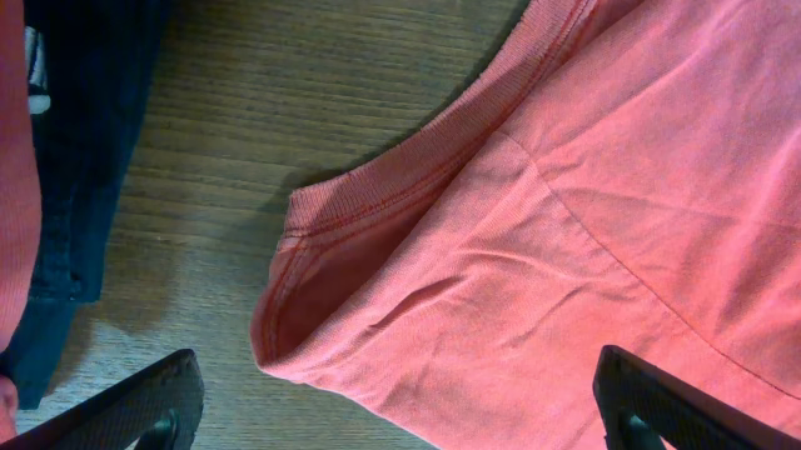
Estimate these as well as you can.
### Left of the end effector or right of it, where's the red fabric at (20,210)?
Left.

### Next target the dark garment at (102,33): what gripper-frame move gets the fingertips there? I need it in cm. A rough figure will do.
Left: 8 centimetres, up: 7 centimetres, forward: 5 centimetres.

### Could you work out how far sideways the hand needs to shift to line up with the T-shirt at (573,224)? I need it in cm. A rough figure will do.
Right: 7 centimetres.

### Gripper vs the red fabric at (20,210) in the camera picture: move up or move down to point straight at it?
Up.

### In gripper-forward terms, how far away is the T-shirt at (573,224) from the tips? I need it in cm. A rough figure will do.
8 centimetres.

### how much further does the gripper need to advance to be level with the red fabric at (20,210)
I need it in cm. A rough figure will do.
2 centimetres.

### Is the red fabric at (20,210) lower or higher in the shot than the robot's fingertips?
Higher.

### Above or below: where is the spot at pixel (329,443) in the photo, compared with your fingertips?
Below.

